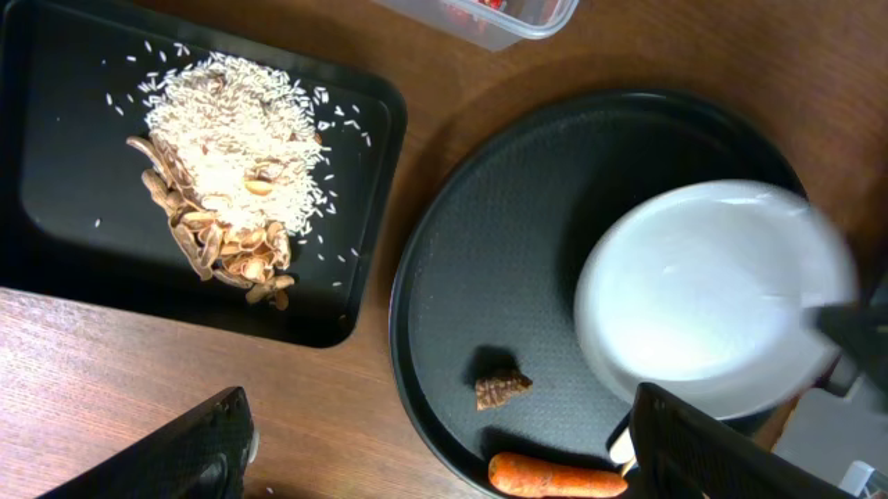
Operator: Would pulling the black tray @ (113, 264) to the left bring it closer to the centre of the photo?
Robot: no
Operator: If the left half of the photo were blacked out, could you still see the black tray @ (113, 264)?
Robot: no
